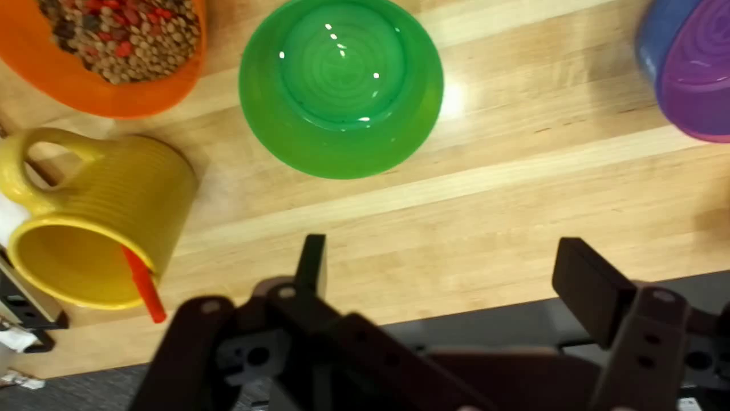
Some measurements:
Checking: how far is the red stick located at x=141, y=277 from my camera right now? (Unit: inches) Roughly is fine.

10in

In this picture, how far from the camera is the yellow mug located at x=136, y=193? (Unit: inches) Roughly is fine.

11in

